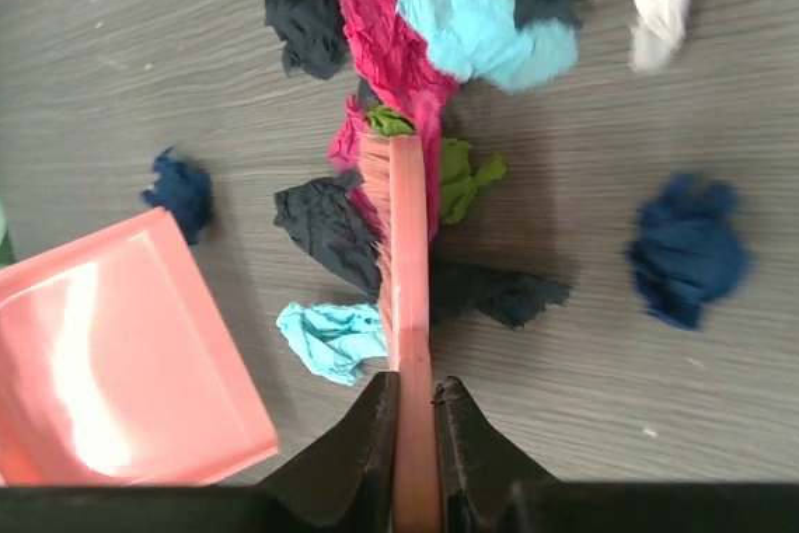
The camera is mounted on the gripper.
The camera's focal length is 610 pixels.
Considering only the vertical axis of the image, is the pink dustpan down or up from the dark blue scrap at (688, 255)?
A: down
B: up
A
If the fingers spread to 50 millimeters, is the dark blue scrap narrow enough for them?
A: Yes
B: No
A
Look at the pink dustpan. Is the dark blue scrap farther from the camera than that, or closer?
A: closer
B: farther
A
The pink dustpan is the target. Which way does the dark blue scrap have to move in the image to reach it, right or left?
A: left
B: right
A
